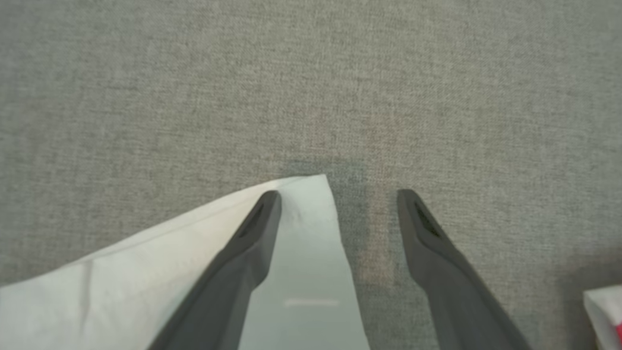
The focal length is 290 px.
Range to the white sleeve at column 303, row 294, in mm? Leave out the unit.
107
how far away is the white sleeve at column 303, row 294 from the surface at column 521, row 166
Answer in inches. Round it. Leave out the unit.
4
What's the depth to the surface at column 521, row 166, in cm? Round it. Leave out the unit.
12
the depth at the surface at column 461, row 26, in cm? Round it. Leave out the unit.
12
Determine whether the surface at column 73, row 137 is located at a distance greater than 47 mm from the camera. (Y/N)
Y
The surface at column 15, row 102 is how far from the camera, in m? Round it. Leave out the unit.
0.11
